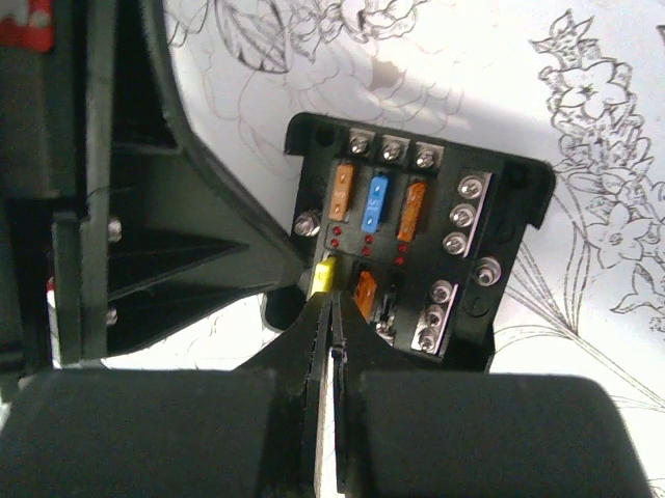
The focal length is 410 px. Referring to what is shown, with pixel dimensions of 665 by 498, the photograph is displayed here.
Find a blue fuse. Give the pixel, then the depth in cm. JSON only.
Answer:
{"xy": [378, 200], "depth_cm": 14.1}

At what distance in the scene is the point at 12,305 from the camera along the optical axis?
0.280 ft

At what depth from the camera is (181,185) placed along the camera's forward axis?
0.360 feet

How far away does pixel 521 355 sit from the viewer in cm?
17.1

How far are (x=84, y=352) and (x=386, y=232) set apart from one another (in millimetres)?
100

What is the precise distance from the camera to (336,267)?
0.157 metres

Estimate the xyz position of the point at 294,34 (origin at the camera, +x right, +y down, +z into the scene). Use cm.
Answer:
(-1.7, -8.8, 16.4)

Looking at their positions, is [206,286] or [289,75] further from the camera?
[289,75]

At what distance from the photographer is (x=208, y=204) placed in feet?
0.389

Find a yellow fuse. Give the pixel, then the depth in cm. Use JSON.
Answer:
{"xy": [324, 276], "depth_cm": 15.2}

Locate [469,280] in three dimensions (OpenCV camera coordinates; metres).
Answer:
(0.049, 0.011, 0.149)

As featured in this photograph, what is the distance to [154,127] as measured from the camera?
9.2 cm

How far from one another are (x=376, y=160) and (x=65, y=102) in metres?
0.097

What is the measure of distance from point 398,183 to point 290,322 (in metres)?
0.073

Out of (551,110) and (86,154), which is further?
(551,110)

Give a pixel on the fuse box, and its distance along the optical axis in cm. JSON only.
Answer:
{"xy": [416, 239], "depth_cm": 14.5}

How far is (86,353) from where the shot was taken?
0.347 feet

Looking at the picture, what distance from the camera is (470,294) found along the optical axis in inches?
5.94

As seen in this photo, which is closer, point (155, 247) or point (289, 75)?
point (155, 247)

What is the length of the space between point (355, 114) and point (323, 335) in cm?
9.8
